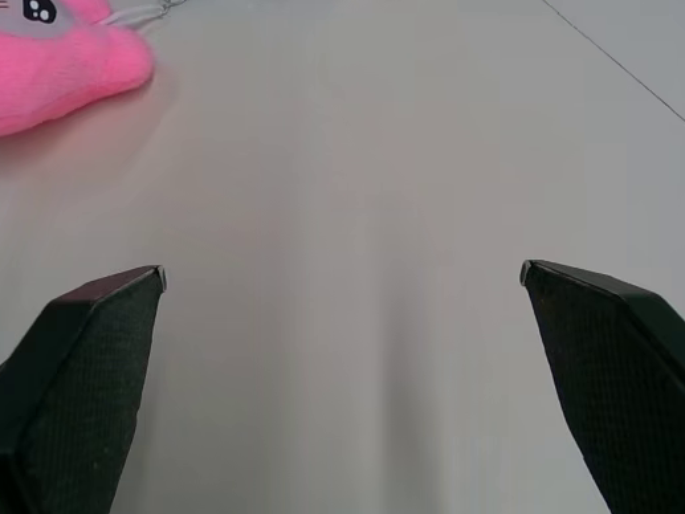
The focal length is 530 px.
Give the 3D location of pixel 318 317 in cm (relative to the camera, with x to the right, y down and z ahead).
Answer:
(-0.8, 2.1, 18.1)

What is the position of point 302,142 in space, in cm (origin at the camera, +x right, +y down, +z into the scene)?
(-1.7, -5.0, 22.5)

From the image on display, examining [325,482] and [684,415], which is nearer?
[684,415]

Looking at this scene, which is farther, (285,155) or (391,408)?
(285,155)

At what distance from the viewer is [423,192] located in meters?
0.22

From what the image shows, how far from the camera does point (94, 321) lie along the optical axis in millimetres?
71

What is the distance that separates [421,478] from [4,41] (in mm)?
199

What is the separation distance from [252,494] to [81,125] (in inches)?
6.61

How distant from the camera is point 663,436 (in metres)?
0.07

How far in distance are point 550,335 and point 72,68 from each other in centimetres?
18.8

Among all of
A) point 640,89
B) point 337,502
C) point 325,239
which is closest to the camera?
point 337,502

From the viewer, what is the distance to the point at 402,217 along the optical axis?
0.21 m

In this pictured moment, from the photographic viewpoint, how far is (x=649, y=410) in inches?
2.69

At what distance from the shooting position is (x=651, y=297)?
7.7 cm

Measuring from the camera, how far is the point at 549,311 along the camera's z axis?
0.10m

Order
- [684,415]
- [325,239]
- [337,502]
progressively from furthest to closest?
1. [325,239]
2. [337,502]
3. [684,415]

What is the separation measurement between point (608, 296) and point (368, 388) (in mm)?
104

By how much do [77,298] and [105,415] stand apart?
0.02 metres

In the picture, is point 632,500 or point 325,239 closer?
point 632,500

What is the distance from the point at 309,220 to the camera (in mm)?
203

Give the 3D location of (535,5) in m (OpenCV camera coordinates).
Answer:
(0.110, -0.143, 0.297)

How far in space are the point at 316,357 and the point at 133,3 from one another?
8.38 inches

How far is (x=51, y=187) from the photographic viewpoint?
0.20 metres
